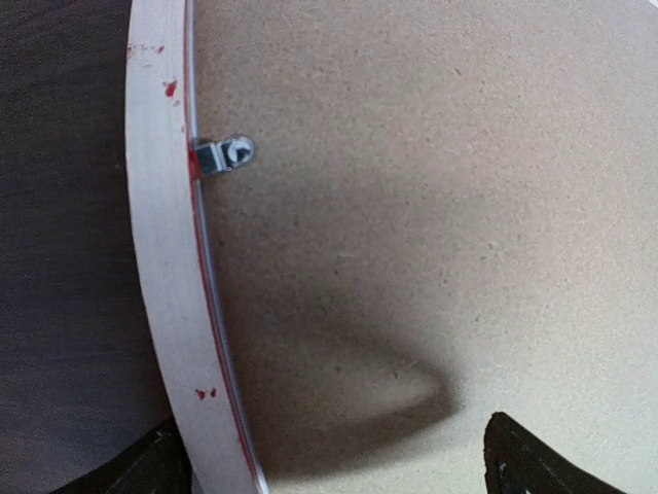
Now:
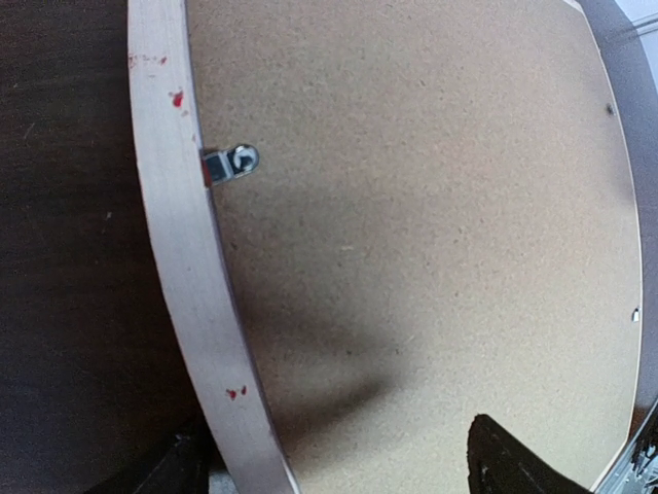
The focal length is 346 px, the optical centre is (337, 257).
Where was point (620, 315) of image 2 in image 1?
out of view
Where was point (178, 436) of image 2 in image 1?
on the gripper
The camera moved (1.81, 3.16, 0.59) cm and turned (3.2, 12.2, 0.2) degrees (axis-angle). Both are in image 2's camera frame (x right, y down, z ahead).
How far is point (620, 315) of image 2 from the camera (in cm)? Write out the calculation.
In image 1: out of view, so can't triangulate
Depth: about 21.8 cm
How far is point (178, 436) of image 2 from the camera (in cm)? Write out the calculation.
In image 1: it moves with the camera, so can't triangulate
Depth: about 7.5 cm
